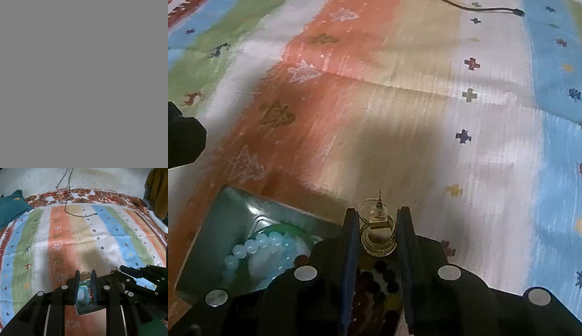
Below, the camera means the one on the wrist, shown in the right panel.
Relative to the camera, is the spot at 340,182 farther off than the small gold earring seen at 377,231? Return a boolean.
True

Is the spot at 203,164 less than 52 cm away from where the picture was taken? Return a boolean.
True

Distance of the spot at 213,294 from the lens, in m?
0.067 m.

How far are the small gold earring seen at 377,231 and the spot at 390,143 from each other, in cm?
16.4 cm.

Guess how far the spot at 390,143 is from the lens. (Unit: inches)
10.9 in.

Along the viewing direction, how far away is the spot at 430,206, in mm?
244 mm.

